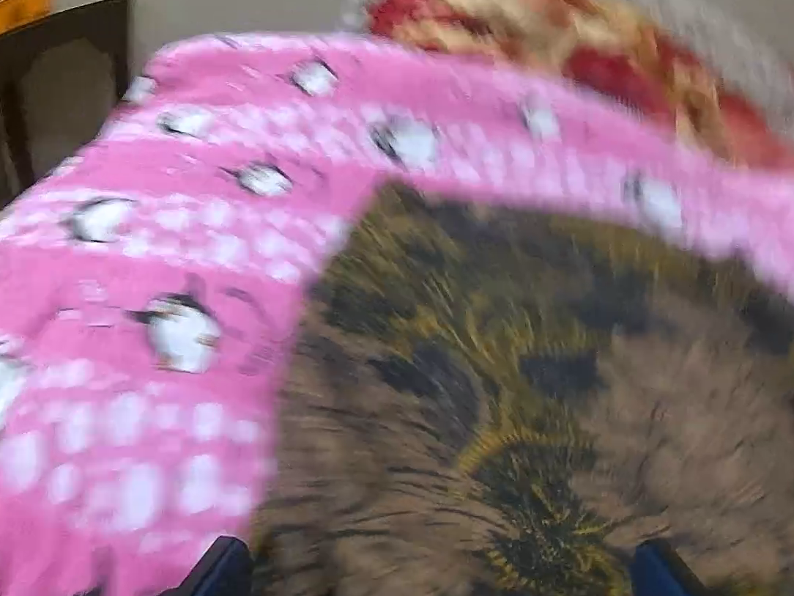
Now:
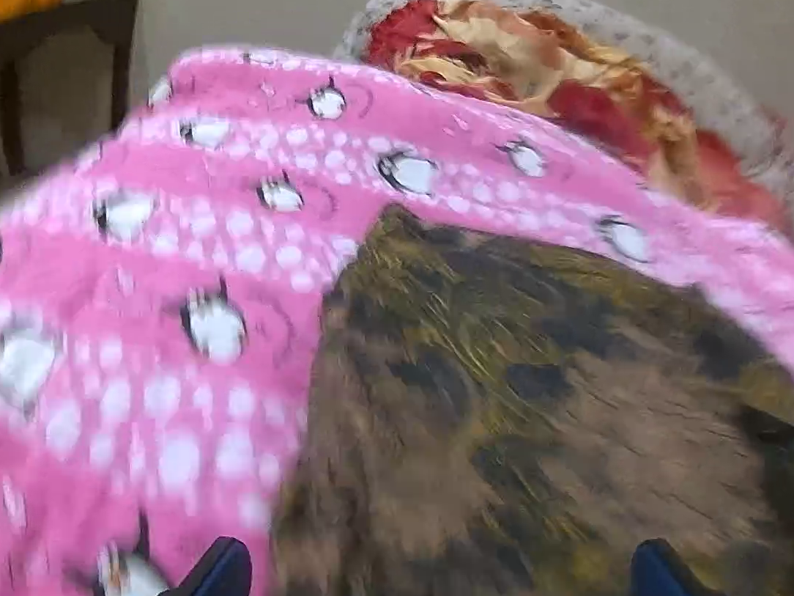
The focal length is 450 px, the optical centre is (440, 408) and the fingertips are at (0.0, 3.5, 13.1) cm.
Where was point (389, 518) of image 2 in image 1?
[369, 565]
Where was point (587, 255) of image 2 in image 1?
[613, 222]
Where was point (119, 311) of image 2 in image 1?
[84, 322]
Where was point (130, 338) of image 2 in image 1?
[95, 354]
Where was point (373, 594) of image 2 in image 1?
out of view
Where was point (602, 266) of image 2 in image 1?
[631, 233]
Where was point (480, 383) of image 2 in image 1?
[490, 380]
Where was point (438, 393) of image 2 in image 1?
[436, 395]
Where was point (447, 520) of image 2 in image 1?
[442, 563]
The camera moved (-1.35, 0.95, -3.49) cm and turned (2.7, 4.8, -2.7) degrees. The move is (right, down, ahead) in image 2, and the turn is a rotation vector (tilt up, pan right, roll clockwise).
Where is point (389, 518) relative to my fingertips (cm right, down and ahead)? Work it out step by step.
In image 1: (369, 565)
Lens distortion: small
Without the rotation = (369, 565) rotated by (-2.7, -4.8, 2.7) degrees = (320, 588)
Shift in y = 588 - 518 = 70 px
Pixels from centre = 588 - 408 = 180 px
Depth = (focal length * move down - pixels from centre * move ahead) / shift = (450 * 0.95 - 180 * (-3.49)) / 70 = (427.5 - (-628.2)) / 70 = 1055.7 / 70 = 15.1 cm
Right of the camera = (x - centre x) * depth / focal length = (389 - 440) * 15.1 / 450 = -1.7 cm
Down from the camera = (y - centre y) * depth / focal length = (518 - 408) * 15.1 / 450 = 3.7 cm
From the fingertips = (right, down, depth) - fingertips = (-1.7, 3.7, 15.1) - (0.0, 3.5, 13.1) = (-1.7, 0.2, 2.0) cm
Is that point where the fingertips would close? no
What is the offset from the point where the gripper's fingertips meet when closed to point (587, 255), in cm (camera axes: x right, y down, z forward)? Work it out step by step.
In image 1: (613, 222)
Lens distortion: too large to triangulate
Depth by eye ~ 30.1 cm
Right of the camera ~ 10.6 cm
Down from the camera ~ -11.1 cm
From the fingertips = (right, down, depth) - fingertips = (10.6, -11.1, 30.1) - (0.0, 3.5, 13.1) = (10.6, -14.6, 17.0) cm
Is that point where the fingertips would close? no
